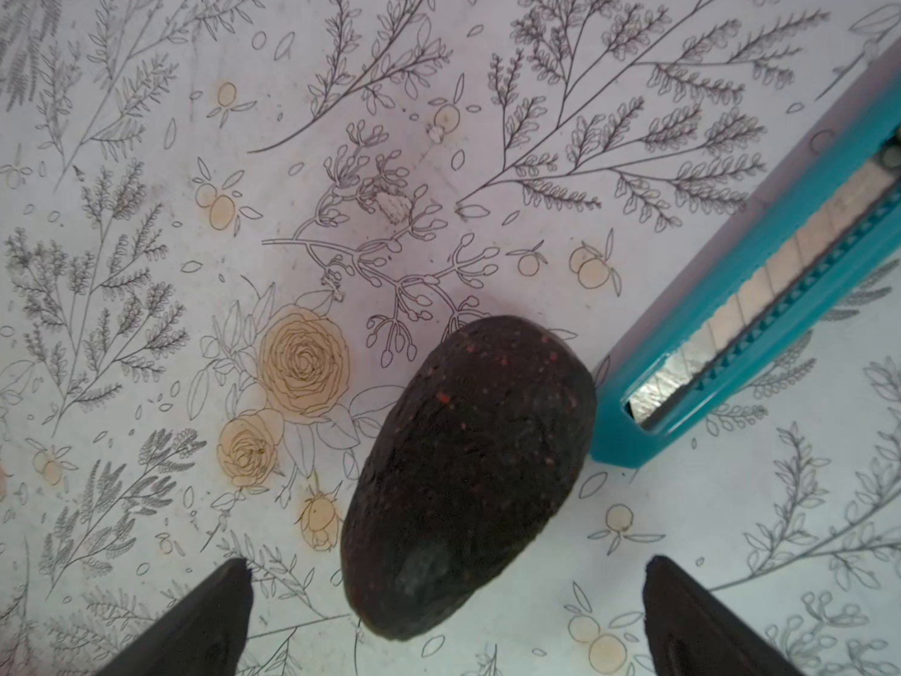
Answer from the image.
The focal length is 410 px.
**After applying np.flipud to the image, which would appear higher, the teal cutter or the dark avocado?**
The dark avocado.

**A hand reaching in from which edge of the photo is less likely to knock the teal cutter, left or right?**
Left.

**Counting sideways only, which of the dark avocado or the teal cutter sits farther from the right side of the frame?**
The dark avocado.

